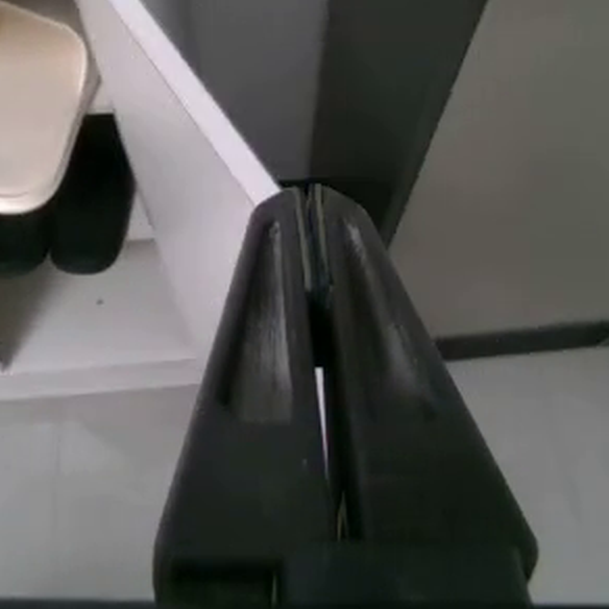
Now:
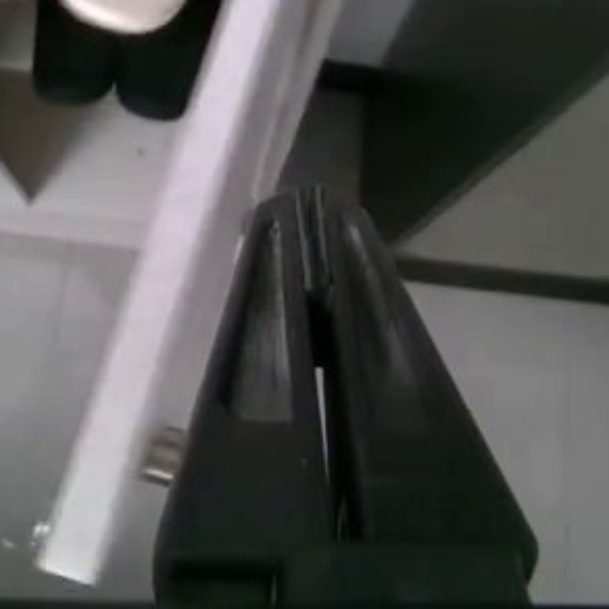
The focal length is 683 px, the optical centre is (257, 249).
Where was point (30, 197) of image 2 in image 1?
[5, 363]
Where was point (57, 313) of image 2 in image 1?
[54, 469]
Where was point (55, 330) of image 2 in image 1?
[55, 486]
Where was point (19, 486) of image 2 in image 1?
out of view
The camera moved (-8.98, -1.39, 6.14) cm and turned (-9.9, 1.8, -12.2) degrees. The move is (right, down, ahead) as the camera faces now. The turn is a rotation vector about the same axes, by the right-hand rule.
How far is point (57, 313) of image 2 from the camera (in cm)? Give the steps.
Same point in image 1: (54, 469)
Lens distortion: small
Corrected for the turn = (54, 469) rotated by (9.9, -1.8, 12.2) degrees = (9, 299)
Parallax in x = 9 − 57 = -48 px
Pixels from centre = 9 − 257 = -248 px
Depth = (focal length × move right − pixels from centre × move ahead) ÷ parallax = (683 × (-8.98) − (-248) × 6.14) ÷ (-48) = (-6133.34 − (-1522.72)) ÷ (-48) = -4610.62 ÷ (-48) = 96.1 cm
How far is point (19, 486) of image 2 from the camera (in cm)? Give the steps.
Same point in image 1: out of view, so can't triangulate
Depth ≈ 92.7 cm
